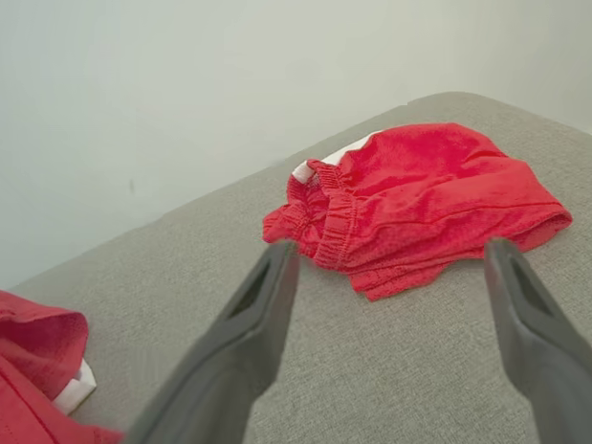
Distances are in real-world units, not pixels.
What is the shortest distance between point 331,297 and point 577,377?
0.777 feet

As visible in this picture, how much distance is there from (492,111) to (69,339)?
41.5 centimetres

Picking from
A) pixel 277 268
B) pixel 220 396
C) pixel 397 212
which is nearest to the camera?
pixel 220 396

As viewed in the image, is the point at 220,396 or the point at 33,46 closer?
the point at 220,396

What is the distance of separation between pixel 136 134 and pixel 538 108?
62.8 cm

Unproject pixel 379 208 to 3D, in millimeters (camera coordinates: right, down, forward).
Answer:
(50, -8, 282)

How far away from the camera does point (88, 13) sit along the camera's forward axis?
580 mm

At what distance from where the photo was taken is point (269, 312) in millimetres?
89

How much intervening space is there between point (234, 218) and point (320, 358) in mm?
200

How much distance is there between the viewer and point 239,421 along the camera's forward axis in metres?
0.08

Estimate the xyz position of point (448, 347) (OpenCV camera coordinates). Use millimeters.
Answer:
(81, 68, 243)

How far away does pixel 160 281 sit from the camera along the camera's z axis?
1.298 feet

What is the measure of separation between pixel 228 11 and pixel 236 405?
1.975ft

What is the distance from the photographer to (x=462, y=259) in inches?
11.11

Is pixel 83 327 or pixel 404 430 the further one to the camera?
pixel 83 327

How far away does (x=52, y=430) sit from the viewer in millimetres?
256

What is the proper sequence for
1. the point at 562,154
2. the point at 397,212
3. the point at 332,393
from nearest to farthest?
1. the point at 332,393
2. the point at 397,212
3. the point at 562,154

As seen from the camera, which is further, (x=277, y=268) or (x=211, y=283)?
(x=211, y=283)

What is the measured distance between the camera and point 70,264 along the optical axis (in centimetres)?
51.1

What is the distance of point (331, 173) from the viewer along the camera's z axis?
1.131 ft

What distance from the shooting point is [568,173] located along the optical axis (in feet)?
1.04

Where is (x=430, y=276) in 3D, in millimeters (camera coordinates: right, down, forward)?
(81, 33, 274)
